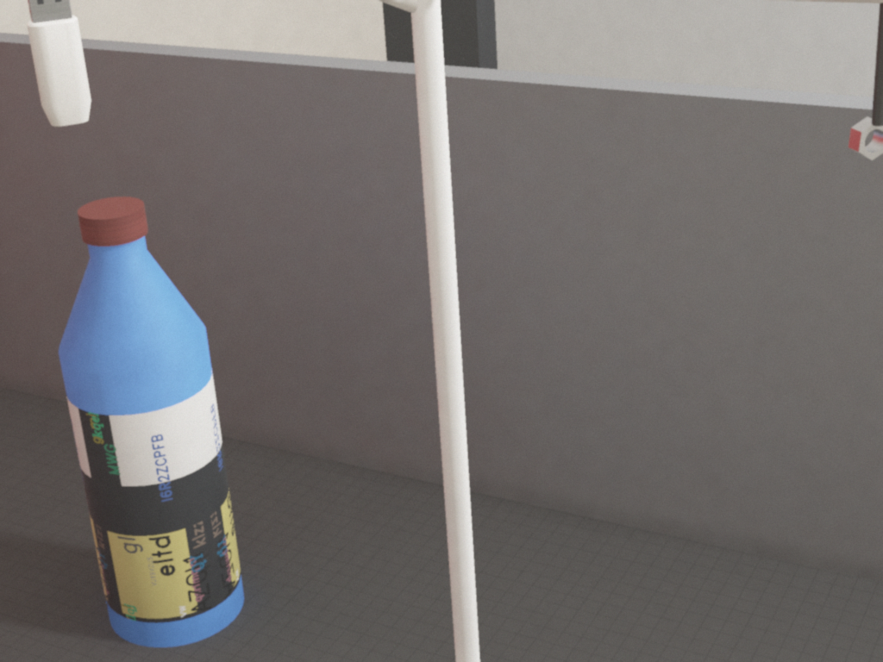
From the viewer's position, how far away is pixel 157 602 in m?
0.704

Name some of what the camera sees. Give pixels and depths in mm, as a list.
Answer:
- bottle (148, 440): 666 mm
- nut (860, 137): 389 mm

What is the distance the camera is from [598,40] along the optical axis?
4074 mm

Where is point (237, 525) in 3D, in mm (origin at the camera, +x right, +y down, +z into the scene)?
(-116, 111, 814)

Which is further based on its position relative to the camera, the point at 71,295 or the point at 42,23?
the point at 71,295

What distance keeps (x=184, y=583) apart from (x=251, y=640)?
46mm

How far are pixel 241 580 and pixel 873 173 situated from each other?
0.374 meters

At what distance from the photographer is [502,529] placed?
2.605 feet

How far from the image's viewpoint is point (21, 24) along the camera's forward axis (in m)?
3.748

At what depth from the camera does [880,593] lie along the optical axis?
0.720m

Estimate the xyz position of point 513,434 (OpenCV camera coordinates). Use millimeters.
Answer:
(42, 59, 826)

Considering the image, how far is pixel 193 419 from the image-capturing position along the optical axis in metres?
0.677

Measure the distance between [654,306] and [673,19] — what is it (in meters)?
3.200

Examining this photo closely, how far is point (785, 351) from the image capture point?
724 mm

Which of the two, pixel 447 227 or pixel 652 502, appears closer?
pixel 447 227

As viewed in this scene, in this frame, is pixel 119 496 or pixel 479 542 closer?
pixel 119 496

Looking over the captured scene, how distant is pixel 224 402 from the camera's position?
92.6 centimetres

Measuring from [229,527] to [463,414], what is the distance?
223 mm
